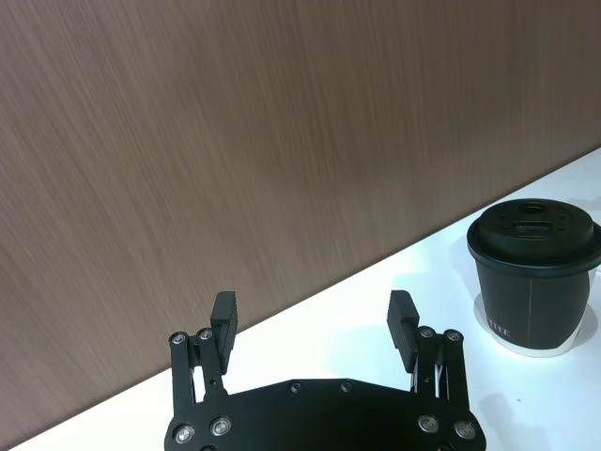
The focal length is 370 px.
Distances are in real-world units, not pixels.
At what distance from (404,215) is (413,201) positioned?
22 mm

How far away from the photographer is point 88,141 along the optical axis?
0.301 metres

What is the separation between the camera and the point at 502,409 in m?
0.259

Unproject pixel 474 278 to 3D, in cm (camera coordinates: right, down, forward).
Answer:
(18.7, 5.5, 39.2)

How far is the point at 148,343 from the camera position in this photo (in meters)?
0.377

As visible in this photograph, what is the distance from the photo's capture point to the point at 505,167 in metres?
0.525

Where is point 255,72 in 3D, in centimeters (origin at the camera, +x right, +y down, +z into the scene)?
(-4.1, -14.3, 34.2)

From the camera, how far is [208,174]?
35.1 cm

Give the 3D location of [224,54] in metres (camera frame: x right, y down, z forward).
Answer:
(-0.066, -0.153, 0.325)

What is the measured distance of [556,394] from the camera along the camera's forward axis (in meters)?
0.258

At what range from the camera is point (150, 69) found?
305mm

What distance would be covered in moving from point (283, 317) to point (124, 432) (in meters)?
0.188

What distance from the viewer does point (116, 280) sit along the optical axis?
344 mm

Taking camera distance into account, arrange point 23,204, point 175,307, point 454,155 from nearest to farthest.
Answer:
1. point 23,204
2. point 175,307
3. point 454,155

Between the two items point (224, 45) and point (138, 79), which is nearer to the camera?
point (138, 79)

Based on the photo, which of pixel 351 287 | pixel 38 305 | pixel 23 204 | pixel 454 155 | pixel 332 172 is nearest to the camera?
pixel 23 204

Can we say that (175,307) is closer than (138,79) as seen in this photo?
No

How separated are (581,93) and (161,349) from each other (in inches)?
26.35

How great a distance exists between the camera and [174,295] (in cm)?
37.3

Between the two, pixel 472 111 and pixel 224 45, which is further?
pixel 472 111

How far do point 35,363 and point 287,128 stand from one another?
0.323 metres

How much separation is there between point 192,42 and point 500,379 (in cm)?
36.8

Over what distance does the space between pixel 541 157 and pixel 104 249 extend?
0.595 m
